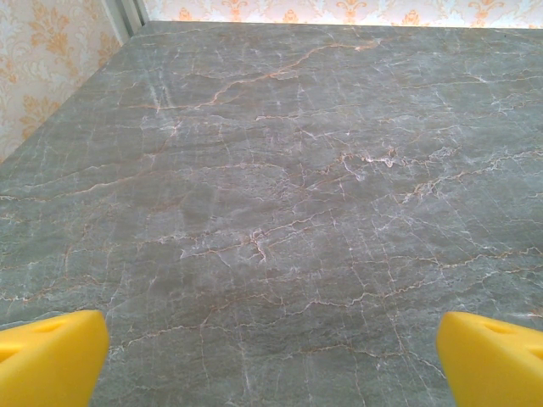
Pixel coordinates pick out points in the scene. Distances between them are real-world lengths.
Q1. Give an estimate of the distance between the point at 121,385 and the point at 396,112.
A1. The distance separating the point at 121,385 and the point at 396,112 is roughly 259mm.

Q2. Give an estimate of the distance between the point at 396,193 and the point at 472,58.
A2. The distance separating the point at 396,193 and the point at 472,58 is roughly 194mm.

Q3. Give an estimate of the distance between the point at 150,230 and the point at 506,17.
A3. The distance separating the point at 150,230 and the point at 506,17 is roughly 416mm.

